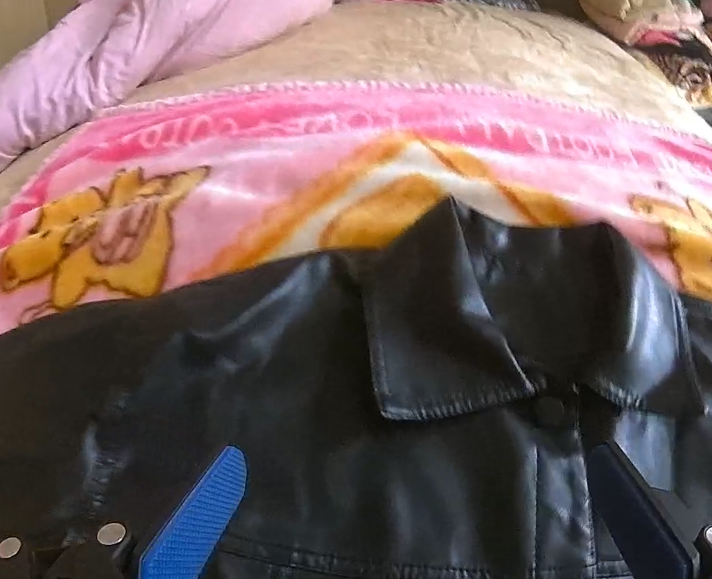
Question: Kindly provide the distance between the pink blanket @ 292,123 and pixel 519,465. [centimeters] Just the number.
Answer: 39.0

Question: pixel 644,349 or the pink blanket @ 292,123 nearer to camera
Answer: pixel 644,349

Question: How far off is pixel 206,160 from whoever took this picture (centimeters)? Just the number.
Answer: 37.8

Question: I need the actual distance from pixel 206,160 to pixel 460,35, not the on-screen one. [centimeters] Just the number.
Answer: 74.0

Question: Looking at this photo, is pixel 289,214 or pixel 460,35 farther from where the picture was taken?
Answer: pixel 460,35

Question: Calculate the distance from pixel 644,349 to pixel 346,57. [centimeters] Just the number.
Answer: 67.8

